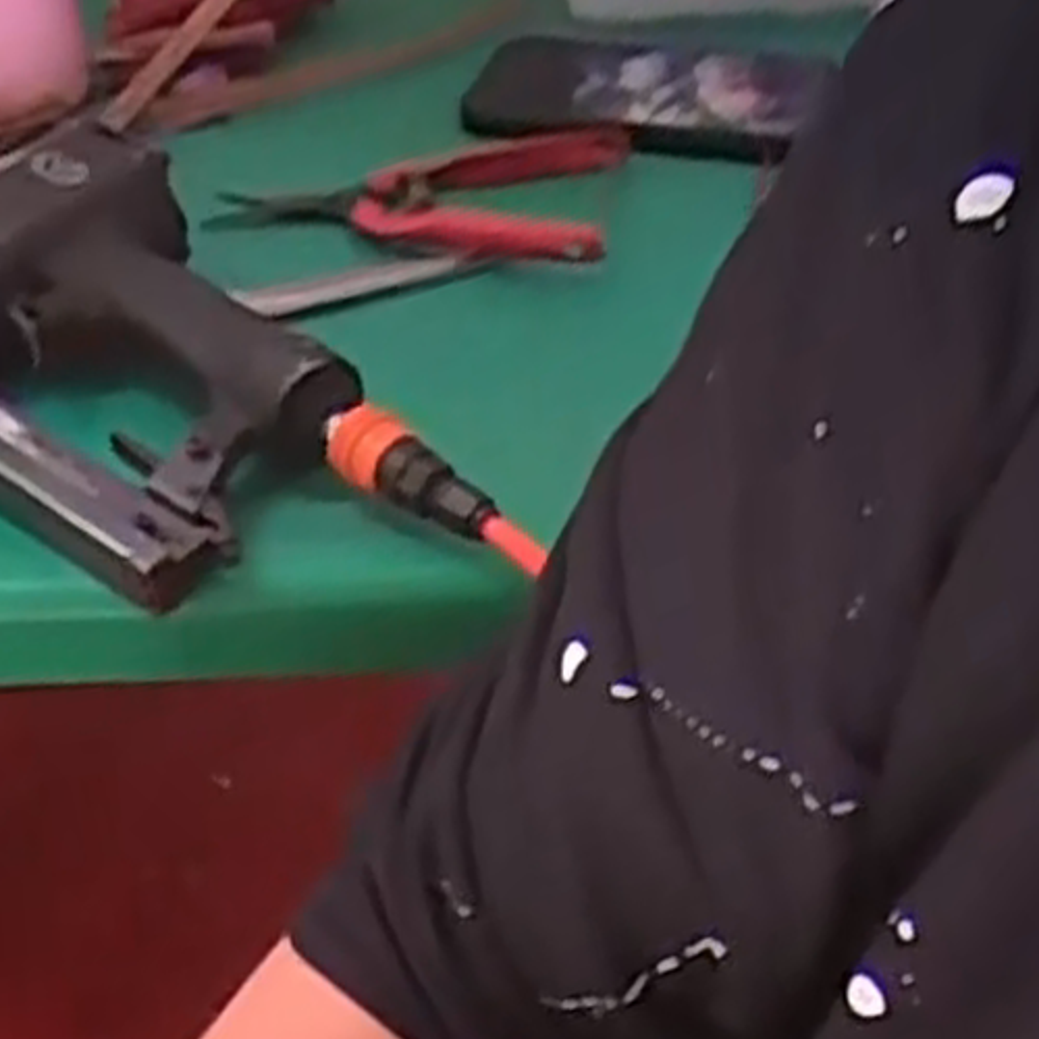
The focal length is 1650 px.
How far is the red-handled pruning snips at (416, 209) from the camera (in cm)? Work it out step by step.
Opposite edges: (220, 198), (627, 143)
Real span ~ 15.7 cm
Apparent span = sqrt((627 - 220)**2 + (198 - 143)**2) = 411 px
Depth = focal length * real span / apparent span = 1650 * 15.7 / 411 = 63.0 cm
